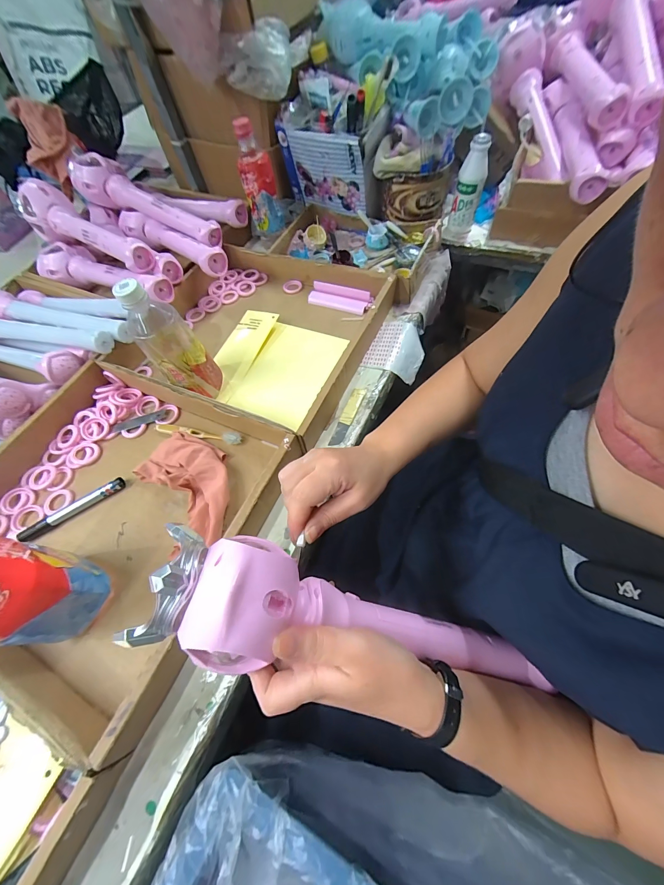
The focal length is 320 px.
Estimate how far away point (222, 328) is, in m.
0.51
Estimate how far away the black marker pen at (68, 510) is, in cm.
41.8
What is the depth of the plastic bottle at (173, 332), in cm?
42.7
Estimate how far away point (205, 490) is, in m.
0.40
